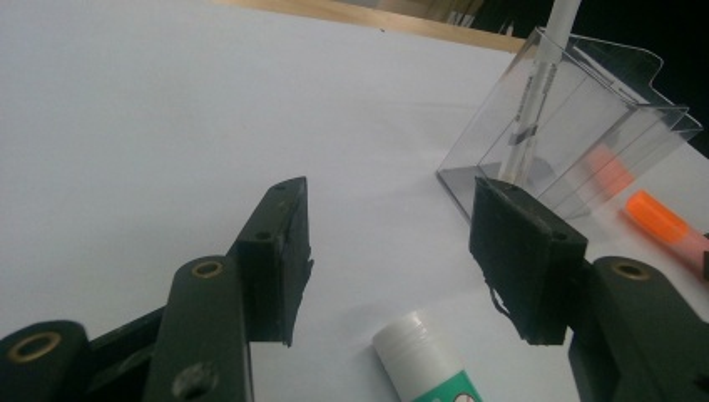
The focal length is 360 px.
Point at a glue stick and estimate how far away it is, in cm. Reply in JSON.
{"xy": [417, 354], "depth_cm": 12.9}
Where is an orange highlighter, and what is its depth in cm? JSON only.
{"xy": [652, 216], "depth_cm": 28.7}
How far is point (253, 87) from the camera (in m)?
0.237
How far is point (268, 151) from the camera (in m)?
0.203
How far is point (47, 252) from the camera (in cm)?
13.0
